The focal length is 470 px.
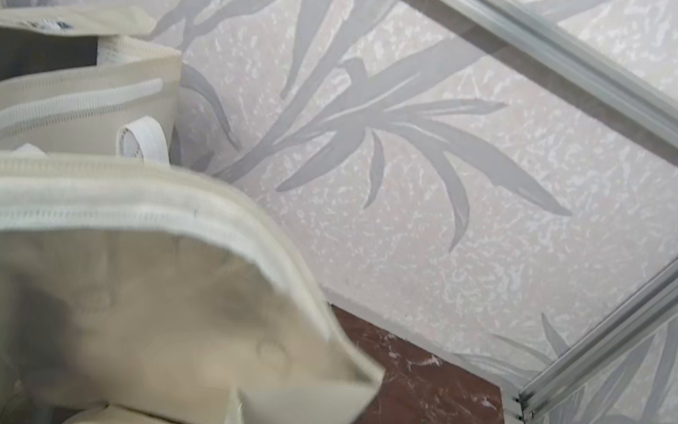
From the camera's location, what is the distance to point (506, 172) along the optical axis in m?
0.569

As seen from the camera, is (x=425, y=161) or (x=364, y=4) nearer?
(x=364, y=4)

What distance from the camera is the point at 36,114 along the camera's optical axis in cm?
27.3

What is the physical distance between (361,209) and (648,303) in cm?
37.9

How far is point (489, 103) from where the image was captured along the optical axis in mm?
532

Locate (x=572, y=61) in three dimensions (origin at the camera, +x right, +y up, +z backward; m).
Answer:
(0.221, 0.132, -0.464)

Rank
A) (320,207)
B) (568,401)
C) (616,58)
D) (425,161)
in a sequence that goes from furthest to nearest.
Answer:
(568,401) → (320,207) → (425,161) → (616,58)

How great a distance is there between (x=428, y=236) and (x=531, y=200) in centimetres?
13.1

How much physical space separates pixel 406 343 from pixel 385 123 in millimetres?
288

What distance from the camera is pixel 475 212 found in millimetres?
600

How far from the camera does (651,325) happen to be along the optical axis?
1.972ft

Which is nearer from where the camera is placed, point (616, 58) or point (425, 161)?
point (616, 58)

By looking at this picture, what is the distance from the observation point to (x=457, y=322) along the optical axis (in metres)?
0.689

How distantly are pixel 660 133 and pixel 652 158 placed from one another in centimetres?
6.6

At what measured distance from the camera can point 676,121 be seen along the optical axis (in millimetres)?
476

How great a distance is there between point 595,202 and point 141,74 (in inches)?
20.10

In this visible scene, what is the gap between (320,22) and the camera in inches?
20.33

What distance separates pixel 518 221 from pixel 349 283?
24.2cm

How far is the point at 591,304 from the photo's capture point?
0.643 m

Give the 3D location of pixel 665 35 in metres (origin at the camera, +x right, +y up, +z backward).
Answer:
(0.316, 0.157, -0.475)

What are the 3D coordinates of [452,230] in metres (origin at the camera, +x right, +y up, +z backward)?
(0.146, -0.024, -0.617)

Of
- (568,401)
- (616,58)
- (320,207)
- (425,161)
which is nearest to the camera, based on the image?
(616,58)
